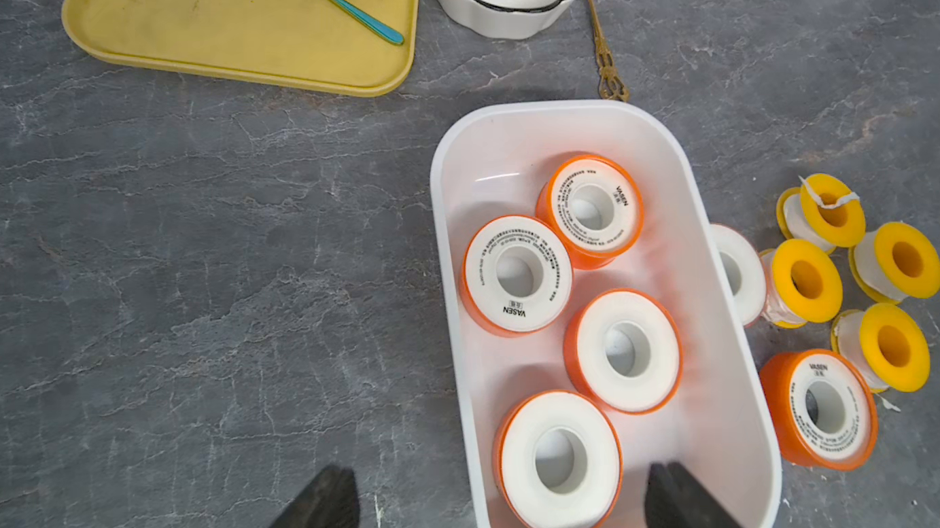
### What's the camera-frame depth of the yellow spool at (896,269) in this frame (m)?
0.351 m

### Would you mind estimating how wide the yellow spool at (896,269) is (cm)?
6.6 cm

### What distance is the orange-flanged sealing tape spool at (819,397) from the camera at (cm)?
31.9 cm

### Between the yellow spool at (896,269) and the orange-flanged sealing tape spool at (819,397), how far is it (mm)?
119 mm

